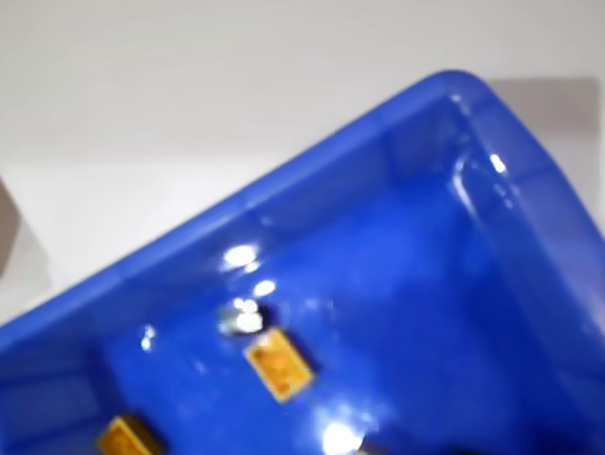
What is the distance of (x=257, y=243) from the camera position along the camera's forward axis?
0.630ft

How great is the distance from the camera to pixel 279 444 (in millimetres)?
201

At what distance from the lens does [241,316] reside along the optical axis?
0.207 m

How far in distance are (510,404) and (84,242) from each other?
0.673 ft

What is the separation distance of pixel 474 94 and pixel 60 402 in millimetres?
199

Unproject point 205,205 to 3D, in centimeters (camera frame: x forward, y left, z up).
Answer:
(22.6, 4.4, 1.0)

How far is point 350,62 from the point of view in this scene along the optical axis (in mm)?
214

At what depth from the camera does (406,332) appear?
7.52 inches

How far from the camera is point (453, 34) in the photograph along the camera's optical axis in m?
0.203

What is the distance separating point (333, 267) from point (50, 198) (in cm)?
14.9

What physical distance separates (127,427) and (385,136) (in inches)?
6.44

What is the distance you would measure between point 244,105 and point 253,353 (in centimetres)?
11.1

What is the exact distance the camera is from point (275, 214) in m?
0.174

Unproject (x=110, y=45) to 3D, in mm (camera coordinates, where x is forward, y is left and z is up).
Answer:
(248, 92, 87)

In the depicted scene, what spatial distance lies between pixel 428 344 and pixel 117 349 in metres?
0.143

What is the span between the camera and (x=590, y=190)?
7.16 inches

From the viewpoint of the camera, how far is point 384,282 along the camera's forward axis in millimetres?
196

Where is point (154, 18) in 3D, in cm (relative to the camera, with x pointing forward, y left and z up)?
(24.2, 7.0, 9.8)
